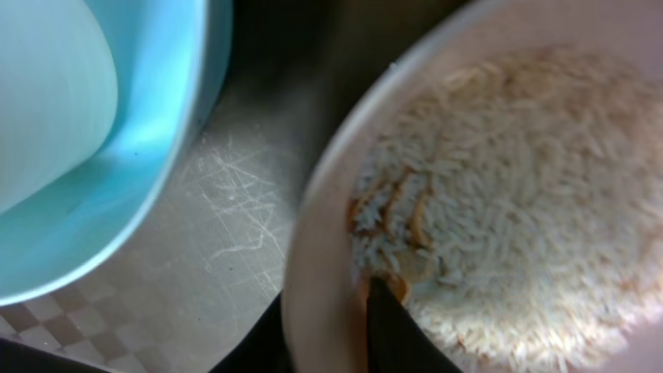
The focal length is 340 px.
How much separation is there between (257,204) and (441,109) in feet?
0.202

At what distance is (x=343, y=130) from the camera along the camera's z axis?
0.316 feet

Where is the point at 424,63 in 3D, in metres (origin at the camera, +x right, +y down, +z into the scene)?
(0.025, -0.032, 0.087)

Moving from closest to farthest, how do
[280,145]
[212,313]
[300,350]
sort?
[300,350] < [280,145] < [212,313]

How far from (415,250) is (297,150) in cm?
4.6

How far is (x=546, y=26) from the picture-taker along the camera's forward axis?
3.25 inches

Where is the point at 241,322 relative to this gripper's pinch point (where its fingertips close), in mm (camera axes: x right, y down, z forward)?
(-32, 16, 28)

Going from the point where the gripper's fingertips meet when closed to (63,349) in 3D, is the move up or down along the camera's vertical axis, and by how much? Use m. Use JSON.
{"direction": "down", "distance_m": 0.031}

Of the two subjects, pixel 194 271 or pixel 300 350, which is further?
pixel 194 271

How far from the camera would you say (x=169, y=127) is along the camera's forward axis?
0.097 metres

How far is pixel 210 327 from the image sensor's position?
0.409 feet

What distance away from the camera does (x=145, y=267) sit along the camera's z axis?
117 millimetres

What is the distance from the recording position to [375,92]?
9.2 cm

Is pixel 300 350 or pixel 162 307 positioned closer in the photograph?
pixel 300 350

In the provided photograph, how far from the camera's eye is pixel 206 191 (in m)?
0.106

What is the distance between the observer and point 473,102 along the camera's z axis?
0.297 feet

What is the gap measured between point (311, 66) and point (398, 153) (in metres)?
0.034

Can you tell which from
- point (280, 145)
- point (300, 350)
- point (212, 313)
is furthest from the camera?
point (212, 313)

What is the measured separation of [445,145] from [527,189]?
2.7 centimetres

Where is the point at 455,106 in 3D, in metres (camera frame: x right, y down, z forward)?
(0.034, -0.021, 0.091)

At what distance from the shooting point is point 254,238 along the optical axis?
0.111 m

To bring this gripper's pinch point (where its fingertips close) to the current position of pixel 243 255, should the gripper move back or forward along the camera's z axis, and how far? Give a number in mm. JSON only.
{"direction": "forward", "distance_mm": 18}

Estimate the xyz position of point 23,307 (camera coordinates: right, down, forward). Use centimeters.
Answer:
(-11.6, 4.6, 12.6)

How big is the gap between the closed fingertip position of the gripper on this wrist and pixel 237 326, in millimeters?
47

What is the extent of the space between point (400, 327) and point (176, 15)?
0.094 metres

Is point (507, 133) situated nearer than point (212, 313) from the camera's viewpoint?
Yes

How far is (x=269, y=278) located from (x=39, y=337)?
0.322 feet
